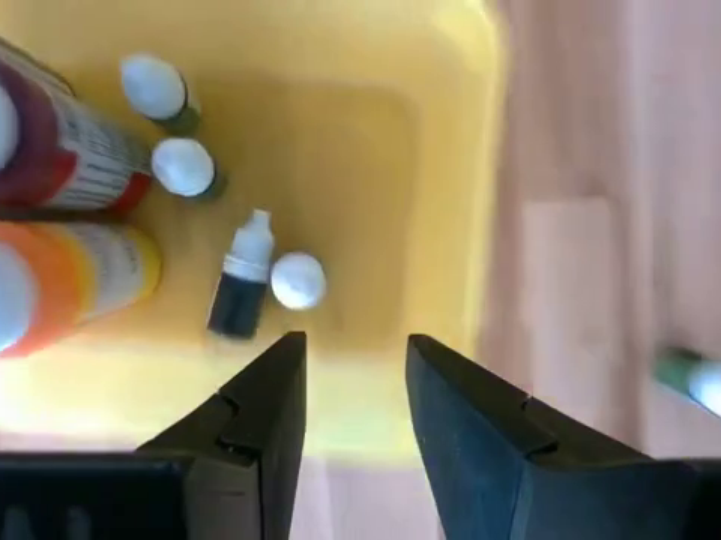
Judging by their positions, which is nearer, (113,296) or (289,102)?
(113,296)

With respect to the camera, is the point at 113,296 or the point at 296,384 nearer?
the point at 296,384

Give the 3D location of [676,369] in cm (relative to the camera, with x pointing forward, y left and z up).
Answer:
(19.9, -12.3, -3.9)

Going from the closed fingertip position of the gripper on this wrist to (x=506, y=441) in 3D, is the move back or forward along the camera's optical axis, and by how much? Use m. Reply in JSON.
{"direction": "back", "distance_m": 0.045}

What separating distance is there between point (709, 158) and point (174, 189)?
0.673 feet

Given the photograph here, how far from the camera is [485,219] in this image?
0.651 ft

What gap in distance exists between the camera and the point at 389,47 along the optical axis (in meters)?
0.191

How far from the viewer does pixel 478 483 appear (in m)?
0.073

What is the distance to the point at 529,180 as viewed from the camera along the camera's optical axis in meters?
0.199

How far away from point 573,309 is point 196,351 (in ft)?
0.505

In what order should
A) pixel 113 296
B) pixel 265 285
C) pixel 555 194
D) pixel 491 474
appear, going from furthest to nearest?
pixel 555 194
pixel 265 285
pixel 113 296
pixel 491 474

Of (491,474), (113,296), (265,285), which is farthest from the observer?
(265,285)

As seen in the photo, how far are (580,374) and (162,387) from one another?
0.171 metres

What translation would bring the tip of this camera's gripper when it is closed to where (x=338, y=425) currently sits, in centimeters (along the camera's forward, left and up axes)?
(9.0, 1.0, -4.4)

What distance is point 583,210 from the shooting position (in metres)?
0.201

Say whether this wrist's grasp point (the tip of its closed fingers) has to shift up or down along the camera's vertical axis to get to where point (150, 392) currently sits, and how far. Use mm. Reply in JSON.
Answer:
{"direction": "down", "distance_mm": 30}

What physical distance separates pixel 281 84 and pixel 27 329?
0.127 meters

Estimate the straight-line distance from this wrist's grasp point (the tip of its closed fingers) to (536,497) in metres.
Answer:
0.055

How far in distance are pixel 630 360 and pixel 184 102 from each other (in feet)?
0.658

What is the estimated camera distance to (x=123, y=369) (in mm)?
191

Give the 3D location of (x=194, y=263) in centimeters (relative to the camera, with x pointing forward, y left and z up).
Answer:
(19.0, 6.7, 0.3)

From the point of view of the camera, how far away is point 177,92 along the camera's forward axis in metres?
0.161

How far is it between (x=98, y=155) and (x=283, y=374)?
4.01 inches

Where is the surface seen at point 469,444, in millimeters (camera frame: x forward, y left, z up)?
(76, -17, -27)

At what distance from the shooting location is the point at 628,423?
20.8cm

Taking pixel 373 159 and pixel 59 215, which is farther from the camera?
pixel 373 159

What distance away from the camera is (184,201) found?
188 mm
